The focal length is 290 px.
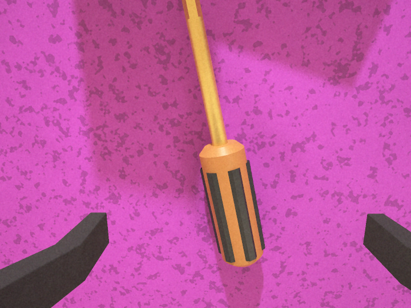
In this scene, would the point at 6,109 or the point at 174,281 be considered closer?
the point at 6,109

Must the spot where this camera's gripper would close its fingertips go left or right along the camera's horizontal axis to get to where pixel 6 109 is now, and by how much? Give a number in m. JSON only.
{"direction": "left", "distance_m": 0.109}

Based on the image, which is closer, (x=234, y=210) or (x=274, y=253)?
(x=234, y=210)

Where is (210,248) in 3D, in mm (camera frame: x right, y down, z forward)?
(3, 51, 154)

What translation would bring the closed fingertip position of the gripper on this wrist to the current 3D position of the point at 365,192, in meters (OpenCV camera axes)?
(0.068, -0.011, 0.028)

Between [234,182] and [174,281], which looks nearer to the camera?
[234,182]

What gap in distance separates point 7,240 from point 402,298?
0.219m

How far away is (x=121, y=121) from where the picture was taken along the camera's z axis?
13.9 centimetres

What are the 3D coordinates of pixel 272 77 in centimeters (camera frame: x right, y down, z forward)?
(3.1, -3.5, 13.2)

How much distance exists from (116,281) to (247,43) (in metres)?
0.143

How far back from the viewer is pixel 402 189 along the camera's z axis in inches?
5.60

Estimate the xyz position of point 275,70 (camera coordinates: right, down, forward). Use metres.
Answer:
(0.032, -0.038, 0.131)

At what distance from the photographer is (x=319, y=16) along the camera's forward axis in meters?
0.125

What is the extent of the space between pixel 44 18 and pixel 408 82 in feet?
0.547

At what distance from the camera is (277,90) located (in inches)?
5.24

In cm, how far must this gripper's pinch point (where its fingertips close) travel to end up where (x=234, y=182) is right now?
1.9

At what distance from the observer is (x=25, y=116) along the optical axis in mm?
141

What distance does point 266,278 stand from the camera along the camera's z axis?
0.158m

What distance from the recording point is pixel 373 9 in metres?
0.123

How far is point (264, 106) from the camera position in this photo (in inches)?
5.32

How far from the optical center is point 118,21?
128 millimetres

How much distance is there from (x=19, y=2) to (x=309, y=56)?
131mm

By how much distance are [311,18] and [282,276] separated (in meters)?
0.130

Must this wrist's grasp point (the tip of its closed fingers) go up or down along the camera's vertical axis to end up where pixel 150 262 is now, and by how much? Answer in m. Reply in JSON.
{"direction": "down", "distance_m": 0.030}

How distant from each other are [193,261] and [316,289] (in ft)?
0.226
